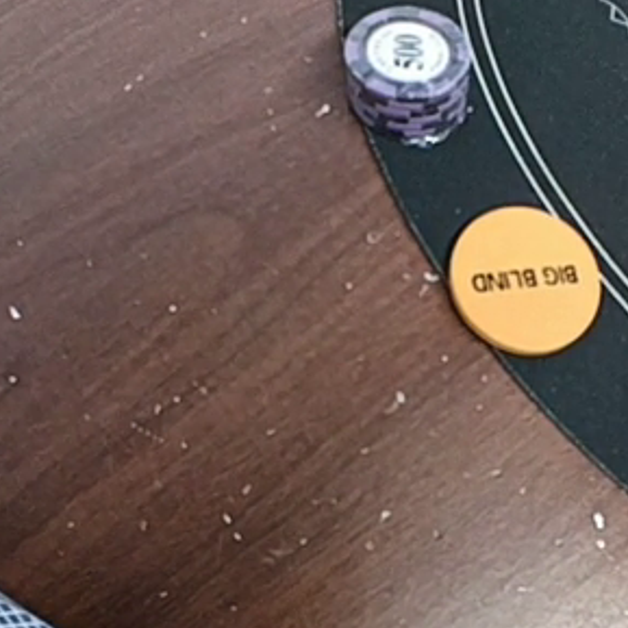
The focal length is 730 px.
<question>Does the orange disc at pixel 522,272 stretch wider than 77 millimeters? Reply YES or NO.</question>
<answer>NO</answer>
